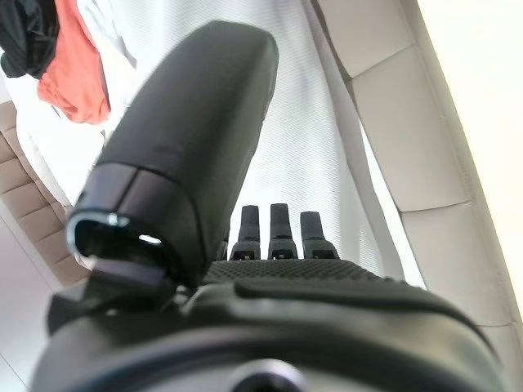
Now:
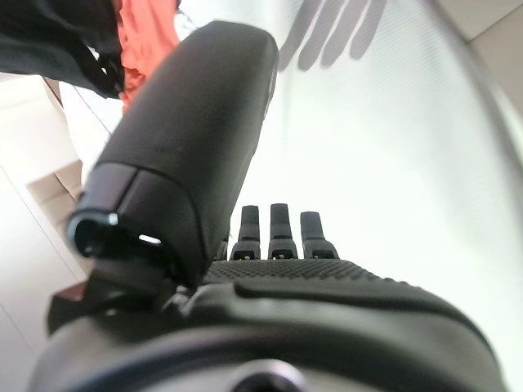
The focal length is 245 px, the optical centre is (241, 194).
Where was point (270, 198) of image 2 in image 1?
hidden
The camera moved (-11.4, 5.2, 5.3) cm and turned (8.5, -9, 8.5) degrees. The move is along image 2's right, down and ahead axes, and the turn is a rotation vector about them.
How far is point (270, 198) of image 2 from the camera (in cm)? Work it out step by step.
In image 1: hidden, so can't triangulate
Estimated depth: about 42.8 cm
